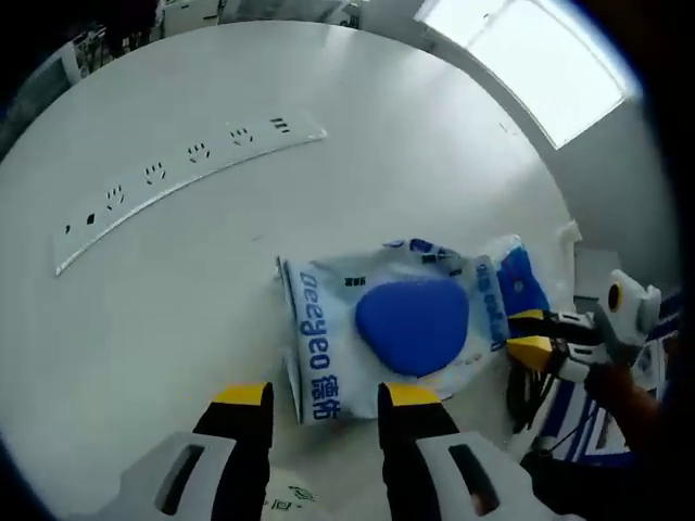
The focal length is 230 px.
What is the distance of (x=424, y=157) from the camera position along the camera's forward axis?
247 millimetres

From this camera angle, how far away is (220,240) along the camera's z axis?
153mm

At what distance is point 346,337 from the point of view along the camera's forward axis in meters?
0.145

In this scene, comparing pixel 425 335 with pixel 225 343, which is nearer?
pixel 225 343

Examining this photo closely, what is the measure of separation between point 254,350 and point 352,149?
20.7 centimetres

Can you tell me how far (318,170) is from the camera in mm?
194

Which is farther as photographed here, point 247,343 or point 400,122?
point 400,122

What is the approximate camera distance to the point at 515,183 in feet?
1.107

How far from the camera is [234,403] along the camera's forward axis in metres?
0.077

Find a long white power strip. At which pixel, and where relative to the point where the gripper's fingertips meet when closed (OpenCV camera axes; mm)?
(185,174), offset (-129, -139, 32)

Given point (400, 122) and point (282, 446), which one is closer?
point (282, 446)

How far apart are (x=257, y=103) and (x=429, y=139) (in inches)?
9.10

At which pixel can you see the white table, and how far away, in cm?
(327, 130), 21.2 cm

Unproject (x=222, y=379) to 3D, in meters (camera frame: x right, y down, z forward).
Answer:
(-0.076, 0.069, 0.130)

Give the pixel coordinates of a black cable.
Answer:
[527,396]

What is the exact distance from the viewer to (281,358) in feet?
0.478

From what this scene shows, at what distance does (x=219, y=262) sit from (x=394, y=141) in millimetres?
233

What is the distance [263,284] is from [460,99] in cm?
63.6

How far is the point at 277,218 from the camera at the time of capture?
0.559 feet

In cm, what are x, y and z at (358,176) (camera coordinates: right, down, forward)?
(2.2, -9.5, 20.5)
